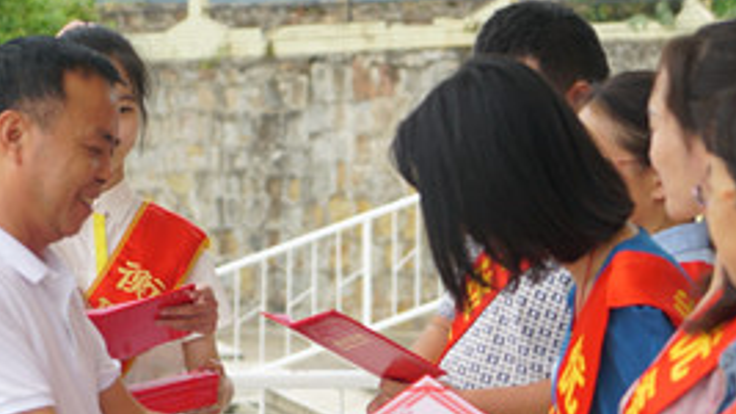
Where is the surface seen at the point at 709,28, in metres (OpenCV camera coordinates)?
(0.43, -0.22, 2.60)

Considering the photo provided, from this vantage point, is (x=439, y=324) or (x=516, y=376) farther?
(x=439, y=324)

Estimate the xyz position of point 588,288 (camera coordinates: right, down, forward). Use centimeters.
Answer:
(29, 11, 271)

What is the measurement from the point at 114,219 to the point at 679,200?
136 centimetres

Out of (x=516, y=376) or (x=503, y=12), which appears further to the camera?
(x=503, y=12)

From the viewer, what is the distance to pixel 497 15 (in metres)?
3.50

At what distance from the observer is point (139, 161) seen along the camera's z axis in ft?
78.4

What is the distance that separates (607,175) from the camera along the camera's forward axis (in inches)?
107

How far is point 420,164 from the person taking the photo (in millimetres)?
2704

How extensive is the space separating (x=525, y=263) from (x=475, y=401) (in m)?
0.27

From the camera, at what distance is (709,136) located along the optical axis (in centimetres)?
231

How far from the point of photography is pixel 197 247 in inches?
143

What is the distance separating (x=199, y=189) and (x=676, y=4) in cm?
568

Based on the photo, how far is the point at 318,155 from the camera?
888 inches

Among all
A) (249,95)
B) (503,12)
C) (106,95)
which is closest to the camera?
(106,95)

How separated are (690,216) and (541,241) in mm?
196

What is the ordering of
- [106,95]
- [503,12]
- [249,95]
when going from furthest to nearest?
[249,95]
[503,12]
[106,95]

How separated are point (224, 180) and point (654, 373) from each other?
68.8 feet

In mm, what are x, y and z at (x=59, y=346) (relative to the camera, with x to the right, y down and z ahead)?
(-380, 171, 2535)

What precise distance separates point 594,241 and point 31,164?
732 mm

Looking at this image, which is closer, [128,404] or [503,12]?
[128,404]

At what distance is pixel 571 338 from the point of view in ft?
8.72

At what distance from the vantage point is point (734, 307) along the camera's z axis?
7.40 feet
